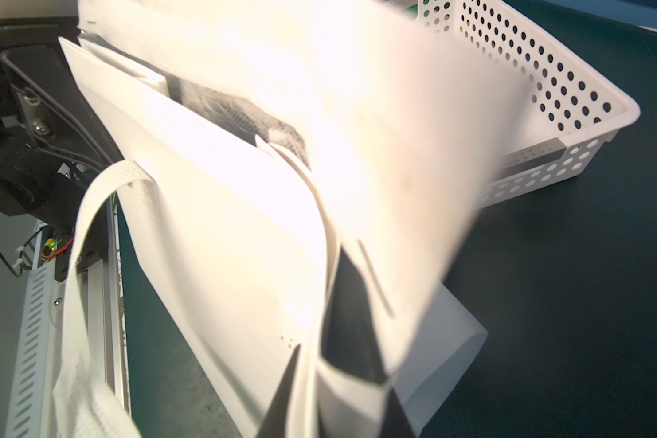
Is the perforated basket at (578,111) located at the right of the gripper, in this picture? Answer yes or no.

yes

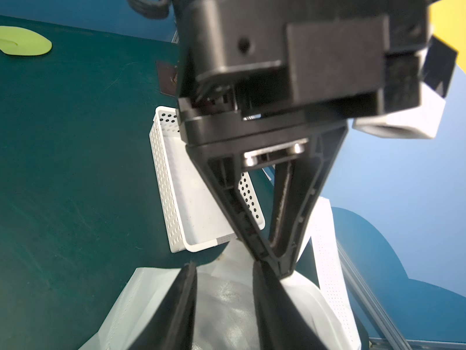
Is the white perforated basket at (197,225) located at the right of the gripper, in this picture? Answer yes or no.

no

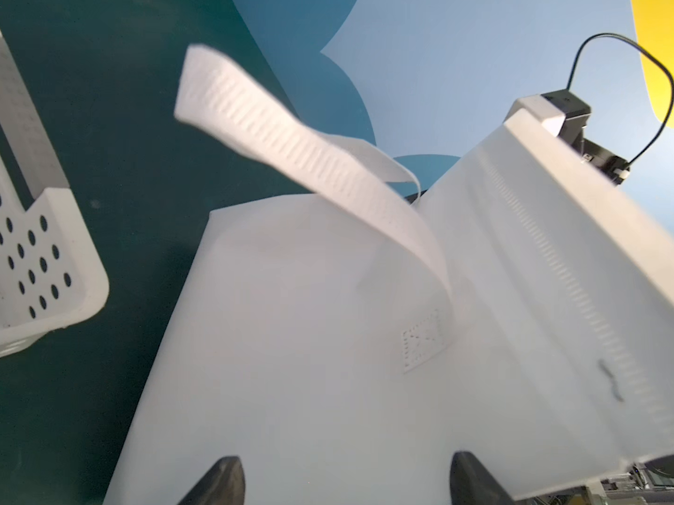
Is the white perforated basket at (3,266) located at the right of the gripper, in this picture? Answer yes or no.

no

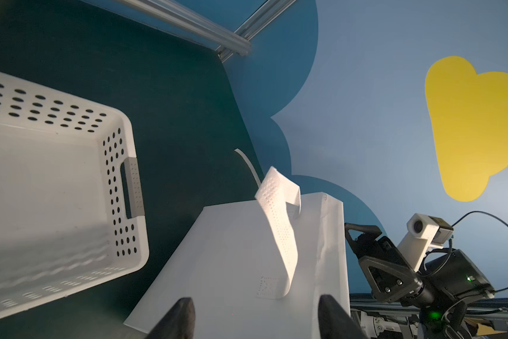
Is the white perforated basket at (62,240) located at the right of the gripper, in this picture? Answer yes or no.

no

